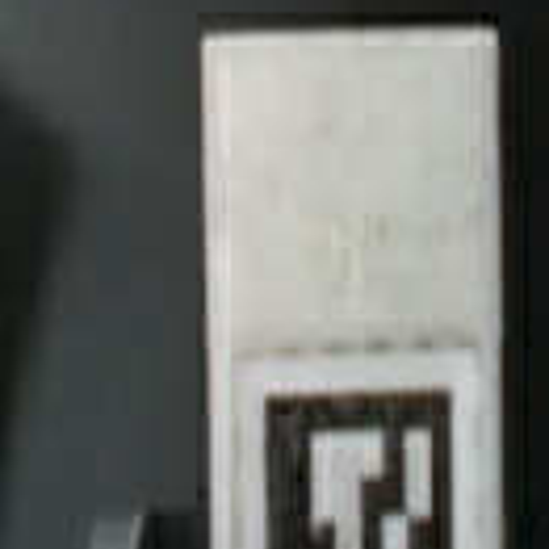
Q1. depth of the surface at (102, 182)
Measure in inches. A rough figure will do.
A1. 5 in

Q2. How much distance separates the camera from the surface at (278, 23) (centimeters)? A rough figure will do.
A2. 11 cm

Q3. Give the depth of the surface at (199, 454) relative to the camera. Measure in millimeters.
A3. 126 mm

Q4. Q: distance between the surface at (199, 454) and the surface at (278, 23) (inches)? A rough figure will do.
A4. 2 in

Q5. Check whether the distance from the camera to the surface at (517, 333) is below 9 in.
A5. Yes

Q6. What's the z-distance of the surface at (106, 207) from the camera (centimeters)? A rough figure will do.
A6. 12 cm

